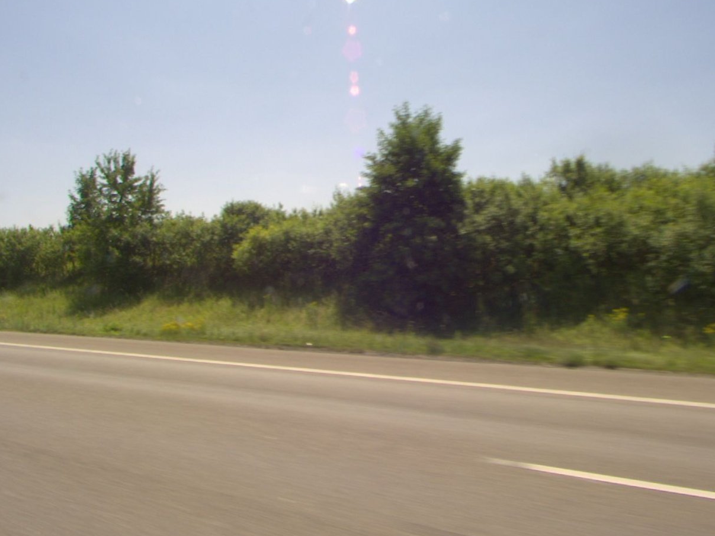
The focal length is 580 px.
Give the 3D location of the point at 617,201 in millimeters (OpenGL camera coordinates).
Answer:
(8376, 2054, -18741)

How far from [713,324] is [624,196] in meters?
7.43

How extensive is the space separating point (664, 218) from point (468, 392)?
13905 millimetres

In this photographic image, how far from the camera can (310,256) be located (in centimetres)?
2740

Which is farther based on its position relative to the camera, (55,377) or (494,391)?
(55,377)

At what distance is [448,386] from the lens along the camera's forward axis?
29.5 feet

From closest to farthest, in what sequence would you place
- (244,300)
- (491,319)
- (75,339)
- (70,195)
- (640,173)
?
(75,339) < (491,319) < (640,173) < (244,300) < (70,195)

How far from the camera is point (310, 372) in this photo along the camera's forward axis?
1056 centimetres

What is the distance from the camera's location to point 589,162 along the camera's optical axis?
77.7ft

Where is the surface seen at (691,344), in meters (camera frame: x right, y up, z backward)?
(9.09, -2.01, -15.77)

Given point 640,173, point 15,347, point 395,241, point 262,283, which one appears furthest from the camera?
point 262,283

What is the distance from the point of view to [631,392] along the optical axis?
27.8ft

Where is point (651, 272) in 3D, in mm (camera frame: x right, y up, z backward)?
(9679, -162, -19086)

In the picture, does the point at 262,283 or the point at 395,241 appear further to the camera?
the point at 262,283

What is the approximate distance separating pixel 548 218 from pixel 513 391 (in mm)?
12118

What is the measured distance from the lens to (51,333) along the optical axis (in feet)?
64.2

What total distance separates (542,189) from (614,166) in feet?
11.9

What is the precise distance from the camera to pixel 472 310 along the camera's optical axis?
67.5ft

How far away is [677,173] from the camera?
2005 cm

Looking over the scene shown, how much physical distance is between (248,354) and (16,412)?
22.3ft

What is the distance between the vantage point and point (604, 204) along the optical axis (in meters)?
20.2

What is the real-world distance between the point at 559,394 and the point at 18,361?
10.7 m

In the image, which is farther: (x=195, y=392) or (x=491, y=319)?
(x=491, y=319)
